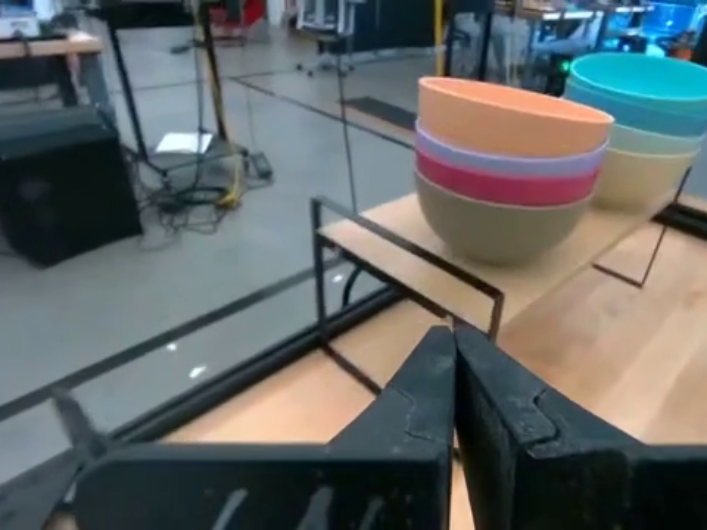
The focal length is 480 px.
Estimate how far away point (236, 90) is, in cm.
455.4
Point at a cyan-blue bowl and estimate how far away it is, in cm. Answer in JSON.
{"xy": [645, 118], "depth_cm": 45.2}
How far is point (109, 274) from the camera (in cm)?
202.0
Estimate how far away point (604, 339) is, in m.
0.567
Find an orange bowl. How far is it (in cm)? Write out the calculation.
Position in the image: (488, 118)
Edges: (419, 107), (605, 138)
Size in the image = sqrt((605 - 419)^2 + (138 - 107)^2) = 189 px
Actual size: about 13.3 cm
Depth = focal length * actual size / size in the image = 480 * 13.3 / 189 = 33.8 cm
